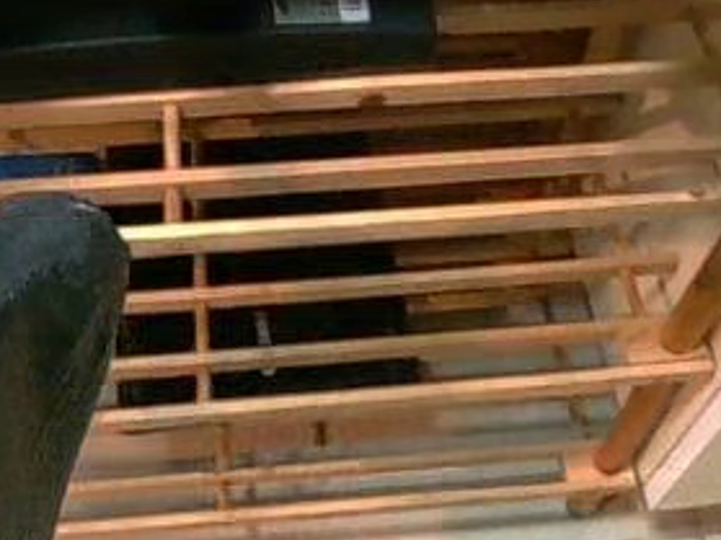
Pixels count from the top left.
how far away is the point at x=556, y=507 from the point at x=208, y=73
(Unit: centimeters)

approx. 55.2cm

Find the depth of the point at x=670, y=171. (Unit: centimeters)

approx. 52.7cm

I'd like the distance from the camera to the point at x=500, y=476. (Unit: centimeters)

approx. 87.3cm

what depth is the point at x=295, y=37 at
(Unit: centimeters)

approx. 45.2cm

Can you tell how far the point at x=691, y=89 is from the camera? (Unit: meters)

approx. 0.525m

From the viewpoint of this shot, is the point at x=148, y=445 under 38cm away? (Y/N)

N

